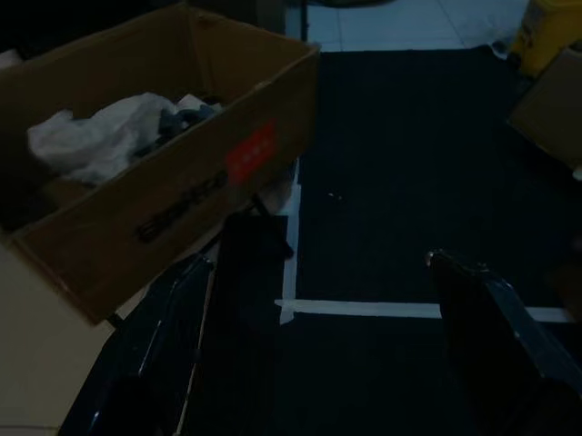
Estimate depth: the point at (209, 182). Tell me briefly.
Close to 47.2 centimeters.
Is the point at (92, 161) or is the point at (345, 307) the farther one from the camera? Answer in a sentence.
I'd go with the point at (345, 307).
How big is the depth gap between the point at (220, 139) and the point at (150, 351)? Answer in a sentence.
I'd say 37.8 centimeters.
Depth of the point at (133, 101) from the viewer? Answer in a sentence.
Its depth is about 52.7 centimeters.
